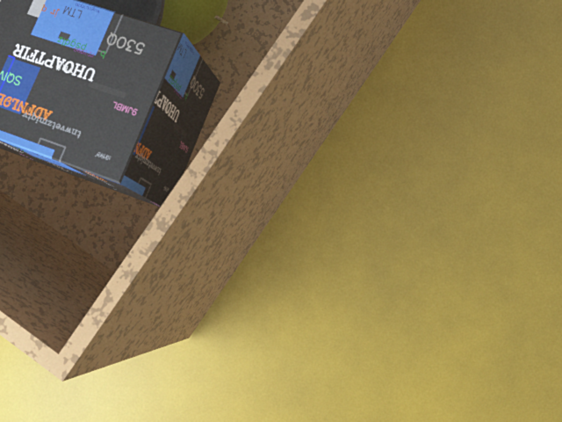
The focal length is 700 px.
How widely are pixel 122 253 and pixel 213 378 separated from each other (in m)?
0.113

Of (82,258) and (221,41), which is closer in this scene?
(82,258)

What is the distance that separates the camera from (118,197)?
525 millimetres

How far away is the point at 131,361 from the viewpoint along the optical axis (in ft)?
1.691

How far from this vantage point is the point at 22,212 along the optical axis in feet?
1.678

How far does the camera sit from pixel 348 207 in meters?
0.509

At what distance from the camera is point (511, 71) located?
1.659 feet

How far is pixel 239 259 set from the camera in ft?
1.641

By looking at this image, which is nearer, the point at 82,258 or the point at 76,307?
the point at 76,307

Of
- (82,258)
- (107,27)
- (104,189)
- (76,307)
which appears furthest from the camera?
(104,189)

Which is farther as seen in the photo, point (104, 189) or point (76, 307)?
point (104, 189)

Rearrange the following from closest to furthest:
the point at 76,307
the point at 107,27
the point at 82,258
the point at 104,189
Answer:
the point at 107,27 → the point at 76,307 → the point at 82,258 → the point at 104,189

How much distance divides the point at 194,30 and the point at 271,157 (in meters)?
0.139

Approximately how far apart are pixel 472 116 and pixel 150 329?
0.277 m

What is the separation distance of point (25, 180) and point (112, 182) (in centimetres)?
23.8

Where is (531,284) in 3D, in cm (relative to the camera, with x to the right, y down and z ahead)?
(17.7, 5.2, 49.0)

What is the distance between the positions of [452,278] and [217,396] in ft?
0.619

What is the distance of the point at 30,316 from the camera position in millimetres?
317

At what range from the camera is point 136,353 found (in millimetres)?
388

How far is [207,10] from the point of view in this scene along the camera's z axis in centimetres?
47.4

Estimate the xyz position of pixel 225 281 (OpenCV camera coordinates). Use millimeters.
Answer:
(-40, 51, 504)

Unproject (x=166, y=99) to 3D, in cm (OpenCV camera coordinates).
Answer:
(-5.4, -5.2, 33.2)

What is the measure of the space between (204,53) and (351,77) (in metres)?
0.129
